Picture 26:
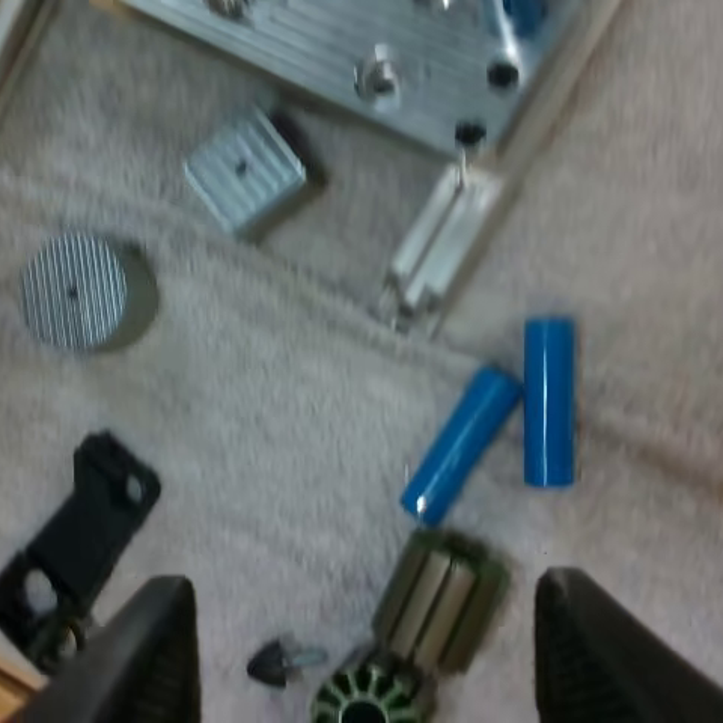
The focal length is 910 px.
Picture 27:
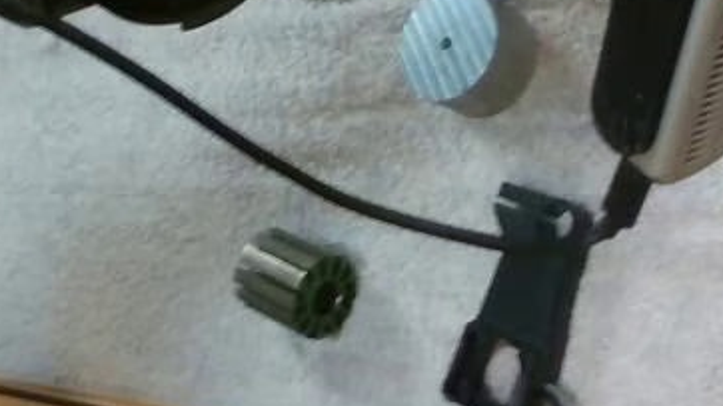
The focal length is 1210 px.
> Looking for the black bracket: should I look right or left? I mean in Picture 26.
left
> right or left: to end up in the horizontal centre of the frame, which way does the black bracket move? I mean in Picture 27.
left
